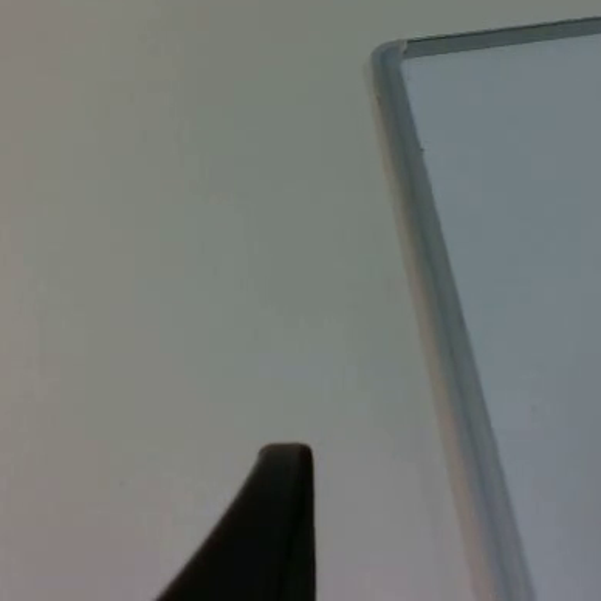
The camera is thirty-eight centimetres above the tabletop.
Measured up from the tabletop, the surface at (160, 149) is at zero centimetres.
